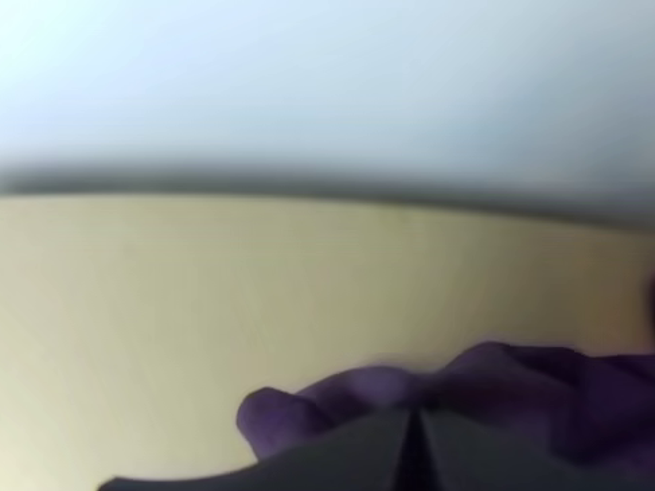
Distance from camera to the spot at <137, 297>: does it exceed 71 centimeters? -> No
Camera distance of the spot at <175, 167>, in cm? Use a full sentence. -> The distance between the lens and the spot at <175, 167> is 61.3 centimeters.
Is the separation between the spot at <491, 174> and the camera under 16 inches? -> No
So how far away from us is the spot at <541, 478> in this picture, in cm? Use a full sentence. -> Relative to the camera, the spot at <541, 478> sits at a depth of 4.8 centimeters.
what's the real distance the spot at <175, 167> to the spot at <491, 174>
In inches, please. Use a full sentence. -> Measured point to point, the spot at <175, 167> and the spot at <491, 174> are 18.0 inches apart.
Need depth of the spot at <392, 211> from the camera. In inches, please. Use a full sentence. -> The spot at <392, 211> appears at a camera distance of 21.4 inches.
